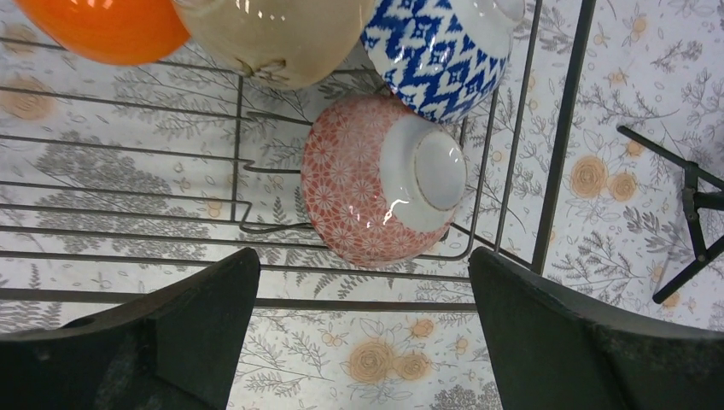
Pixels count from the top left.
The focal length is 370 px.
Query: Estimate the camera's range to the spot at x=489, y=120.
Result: about 31.6 cm
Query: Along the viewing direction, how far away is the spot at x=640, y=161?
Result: about 35.0 cm
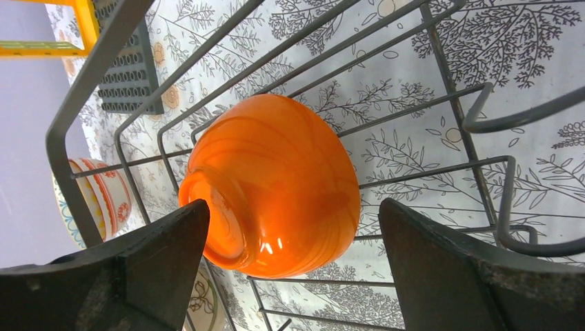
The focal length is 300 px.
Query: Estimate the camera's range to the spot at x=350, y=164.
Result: about 15.1 cm
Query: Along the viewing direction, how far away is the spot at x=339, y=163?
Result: about 14.7 cm
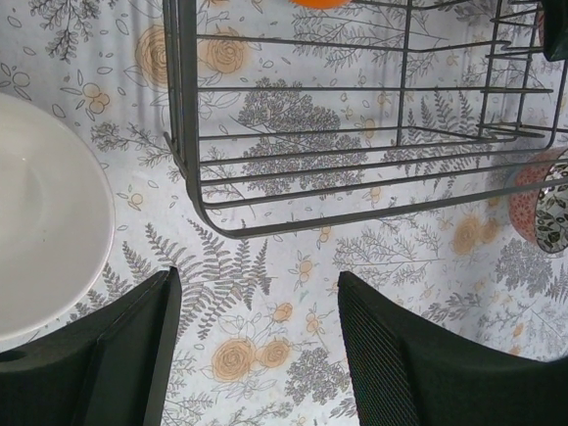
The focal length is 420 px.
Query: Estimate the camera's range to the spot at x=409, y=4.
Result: about 35.6 cm
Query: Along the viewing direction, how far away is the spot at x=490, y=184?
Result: about 47.4 cm
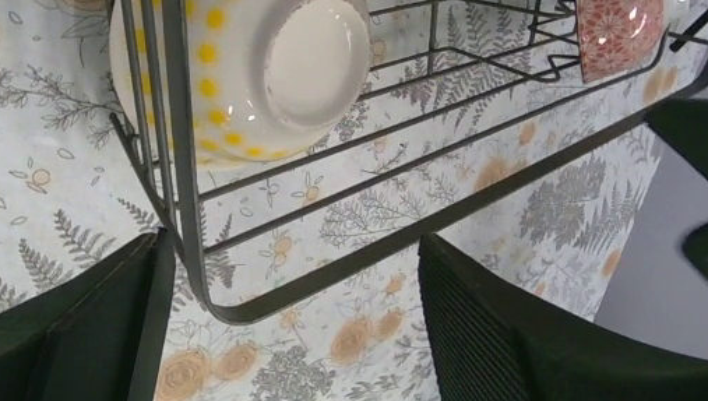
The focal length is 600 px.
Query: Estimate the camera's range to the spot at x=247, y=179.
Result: about 32.4 cm
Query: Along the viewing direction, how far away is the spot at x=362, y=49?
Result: about 24.4 cm
